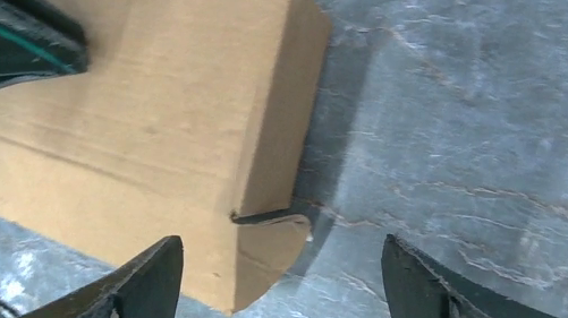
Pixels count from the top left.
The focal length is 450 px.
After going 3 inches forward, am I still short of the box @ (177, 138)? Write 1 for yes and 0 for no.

0

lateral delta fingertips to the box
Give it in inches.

1.7 to the left

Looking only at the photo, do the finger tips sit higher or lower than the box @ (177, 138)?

lower

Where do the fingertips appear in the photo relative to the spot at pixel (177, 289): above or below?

above

